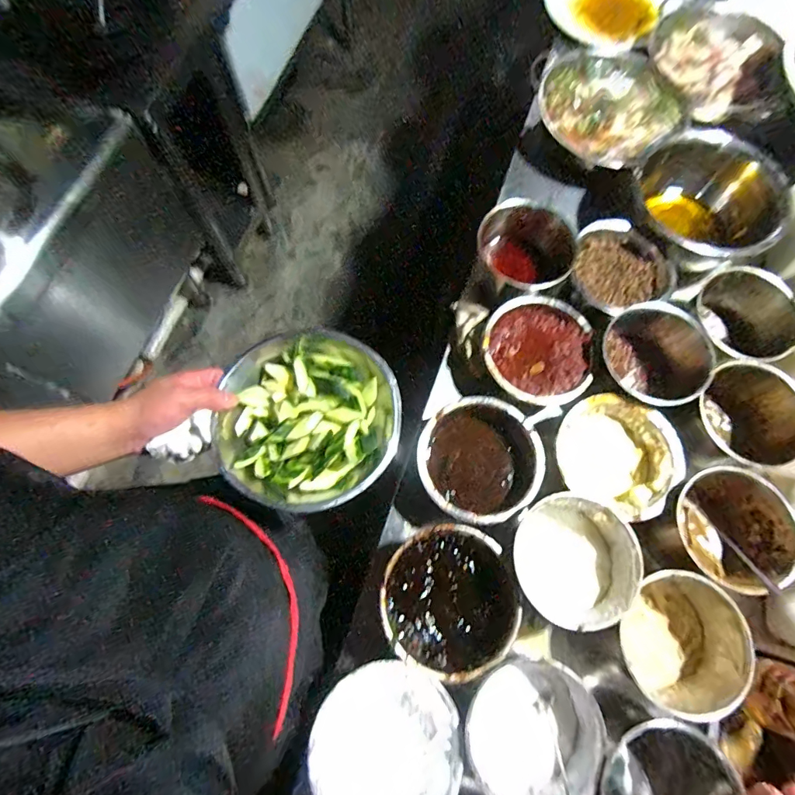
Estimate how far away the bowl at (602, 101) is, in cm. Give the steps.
Endpoints: (538, 108), (682, 108)
Real size ≈ 26.7 cm
Size in the image = 682 - 538 = 144 px
Focal length ≈ 440 px
Depth = focal length * real size / size in the image = 440 * 26.7 / 144 = 81.6 cm
